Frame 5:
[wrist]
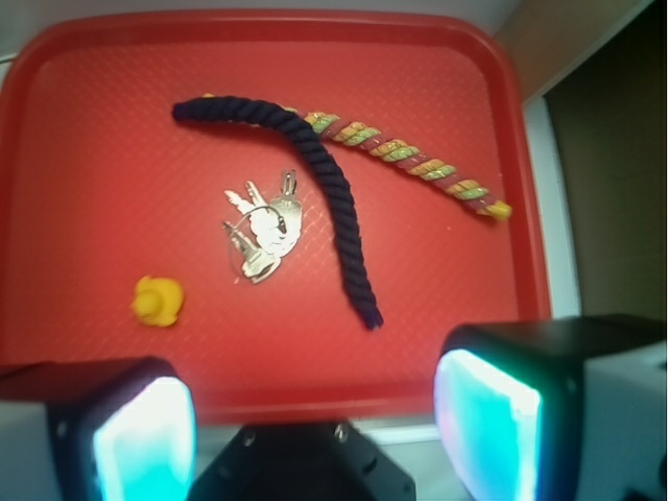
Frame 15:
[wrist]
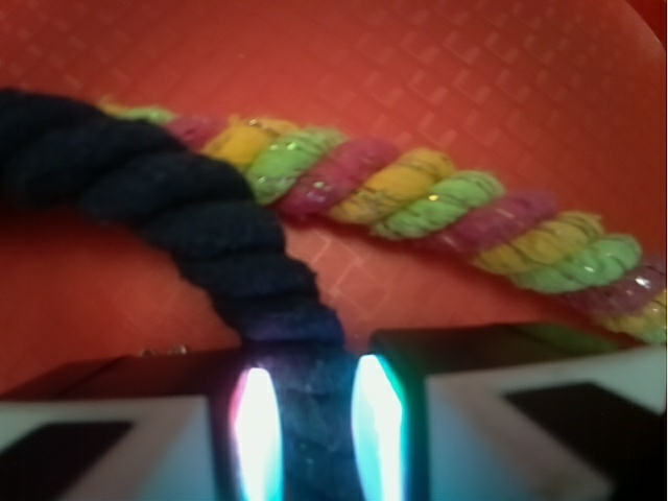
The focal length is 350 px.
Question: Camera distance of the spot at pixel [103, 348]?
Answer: approx. 7.7 cm

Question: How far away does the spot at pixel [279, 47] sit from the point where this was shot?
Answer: approx. 8.7 cm

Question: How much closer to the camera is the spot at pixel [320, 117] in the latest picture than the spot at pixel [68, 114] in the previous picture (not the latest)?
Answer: 15.5 cm

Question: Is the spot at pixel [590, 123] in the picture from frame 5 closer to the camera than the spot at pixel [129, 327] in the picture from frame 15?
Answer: no

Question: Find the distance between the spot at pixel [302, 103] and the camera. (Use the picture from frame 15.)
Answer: approx. 8.6 cm

